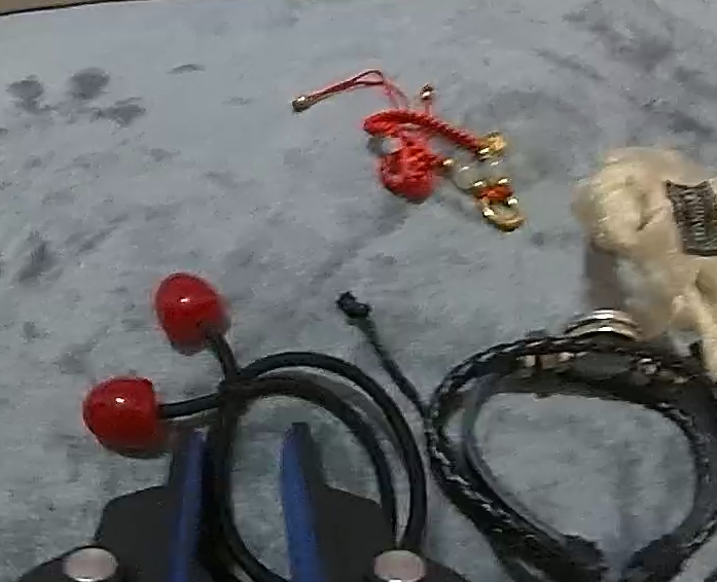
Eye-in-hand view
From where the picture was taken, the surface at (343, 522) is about 3.6 inches away.
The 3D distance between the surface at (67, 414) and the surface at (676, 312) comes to 5.4 inches.
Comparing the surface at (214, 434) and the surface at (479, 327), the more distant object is the surface at (479, 327).
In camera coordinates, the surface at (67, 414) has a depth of 4.8 inches.
